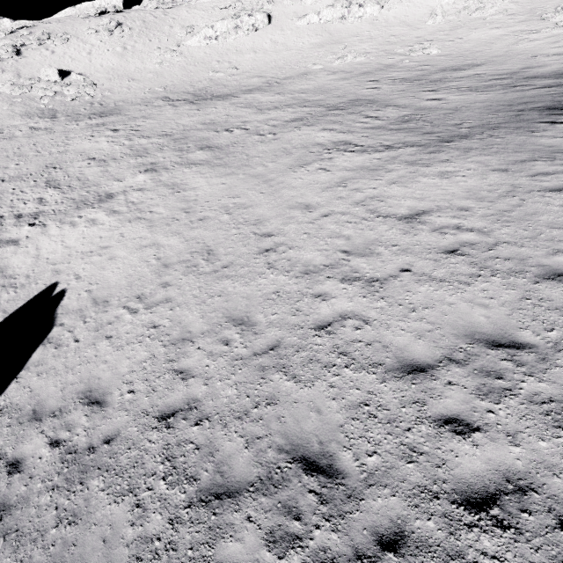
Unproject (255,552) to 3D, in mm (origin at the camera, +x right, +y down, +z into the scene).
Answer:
(-389, 4063, 4215)

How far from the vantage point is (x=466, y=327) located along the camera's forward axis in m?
5.98

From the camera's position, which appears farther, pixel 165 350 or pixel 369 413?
pixel 165 350

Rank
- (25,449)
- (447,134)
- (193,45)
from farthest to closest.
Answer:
(193,45), (447,134), (25,449)

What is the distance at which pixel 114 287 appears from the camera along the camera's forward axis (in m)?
10.8

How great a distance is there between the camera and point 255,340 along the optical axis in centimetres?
744

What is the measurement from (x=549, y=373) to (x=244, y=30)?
170 feet

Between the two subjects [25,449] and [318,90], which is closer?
[25,449]

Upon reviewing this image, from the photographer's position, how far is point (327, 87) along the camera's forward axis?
89.0 ft

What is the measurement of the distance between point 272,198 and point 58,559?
12256 millimetres

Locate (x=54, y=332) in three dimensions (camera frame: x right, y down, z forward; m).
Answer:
(-7.80, 1.74, 9.69)

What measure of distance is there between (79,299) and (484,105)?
22764mm

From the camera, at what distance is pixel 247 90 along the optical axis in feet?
100

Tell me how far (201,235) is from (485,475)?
11.3 meters

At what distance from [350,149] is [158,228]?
10443mm

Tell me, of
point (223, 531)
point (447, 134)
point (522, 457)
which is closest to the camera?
point (522, 457)

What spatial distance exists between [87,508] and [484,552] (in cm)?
660

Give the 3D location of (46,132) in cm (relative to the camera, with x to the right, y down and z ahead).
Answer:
(-2147, -1361, 2569)

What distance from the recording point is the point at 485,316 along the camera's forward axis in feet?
19.9

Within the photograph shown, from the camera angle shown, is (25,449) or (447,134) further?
(447,134)

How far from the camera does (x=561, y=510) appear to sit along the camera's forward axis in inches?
144

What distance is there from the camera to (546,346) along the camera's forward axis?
525cm

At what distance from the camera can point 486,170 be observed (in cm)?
1030
